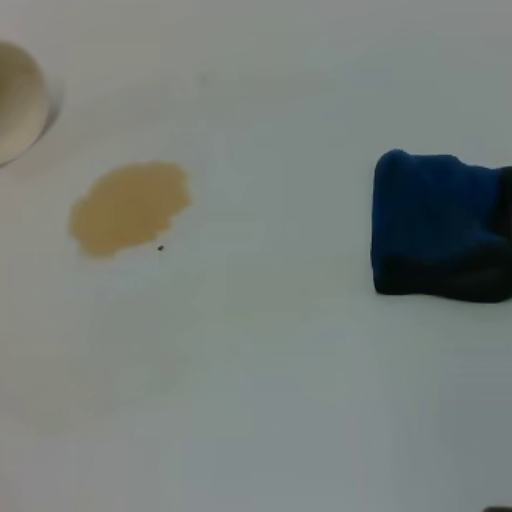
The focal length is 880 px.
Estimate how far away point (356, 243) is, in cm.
59.6
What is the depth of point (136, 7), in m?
0.745
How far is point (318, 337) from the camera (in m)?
0.557
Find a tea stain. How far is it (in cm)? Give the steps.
Pixel: (132, 204)
Opposite edges: (70, 227), (185, 187)
Size in pixels = sqrt((185 - 70)**2 + (227 - 187)**2) = 122 px
True size ~ 8.5 cm
Depth = focal length * true size / size in pixels = 880 * 8.5 / 122 = 61.3 cm
